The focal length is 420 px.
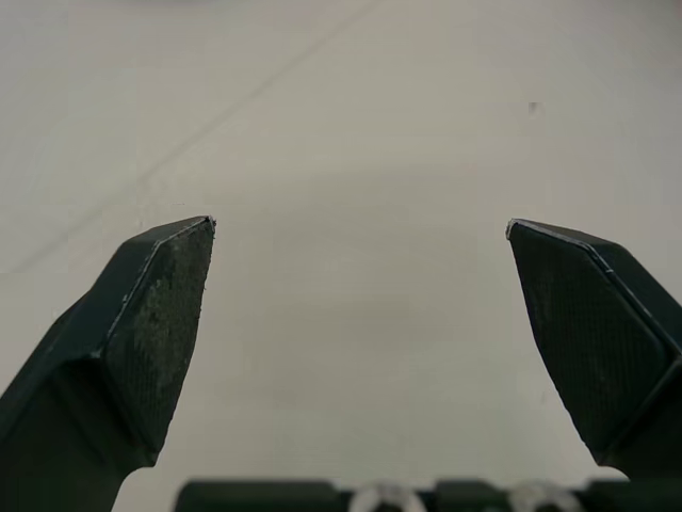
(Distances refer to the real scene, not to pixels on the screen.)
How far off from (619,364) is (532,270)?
0.030 m

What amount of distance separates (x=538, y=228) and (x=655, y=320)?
0.033 m

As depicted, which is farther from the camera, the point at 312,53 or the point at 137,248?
the point at 312,53

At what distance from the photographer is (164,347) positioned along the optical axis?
7.0 cm

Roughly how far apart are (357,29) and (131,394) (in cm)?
29.7

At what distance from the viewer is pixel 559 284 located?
0.078 meters

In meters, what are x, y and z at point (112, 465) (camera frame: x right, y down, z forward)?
(-0.034, 0.031, 0.062)

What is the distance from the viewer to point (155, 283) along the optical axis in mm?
66

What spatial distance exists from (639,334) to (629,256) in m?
0.016

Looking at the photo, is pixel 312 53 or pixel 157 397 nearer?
pixel 157 397

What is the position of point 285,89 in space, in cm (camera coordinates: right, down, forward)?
(-3.8, -11.0, 27.7)

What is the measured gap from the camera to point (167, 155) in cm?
26.8

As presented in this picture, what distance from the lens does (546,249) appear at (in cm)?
8.3

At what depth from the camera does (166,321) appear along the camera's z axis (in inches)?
2.77

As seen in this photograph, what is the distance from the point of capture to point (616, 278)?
2.54 inches

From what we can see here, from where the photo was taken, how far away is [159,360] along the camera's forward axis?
68 mm

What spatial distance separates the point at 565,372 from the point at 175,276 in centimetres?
7.3

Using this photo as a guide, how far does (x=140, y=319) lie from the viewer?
0.203 ft

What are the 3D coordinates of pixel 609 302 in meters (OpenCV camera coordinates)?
(0.041, 0.007, 0.064)

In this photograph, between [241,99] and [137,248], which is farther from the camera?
[241,99]
